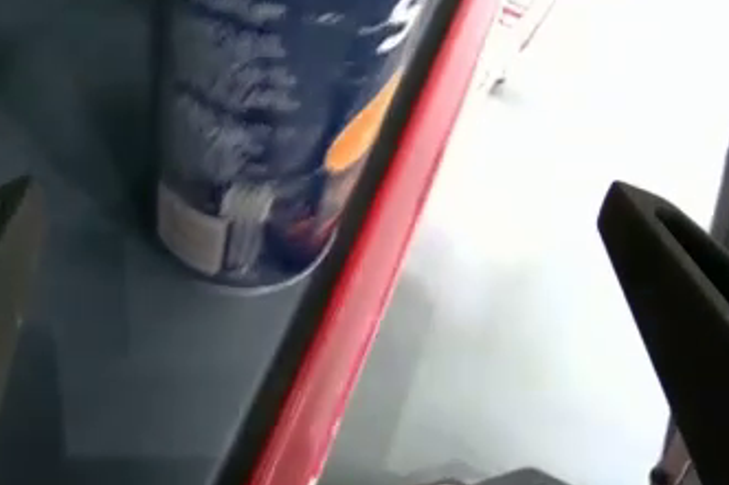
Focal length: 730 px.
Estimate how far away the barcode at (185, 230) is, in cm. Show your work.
Physical size ≈ 2.4 cm
Endpoints: (158, 214), (222, 253)
Apparent size = √((222 - 158)² + (253 - 214)²) = 75 px
Depth = focal length × physical size / apparent size = 730 × 2.4 / 75 = 23.4 cm
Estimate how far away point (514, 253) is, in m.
1.406
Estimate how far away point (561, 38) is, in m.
1.676
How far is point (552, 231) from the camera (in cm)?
143.8
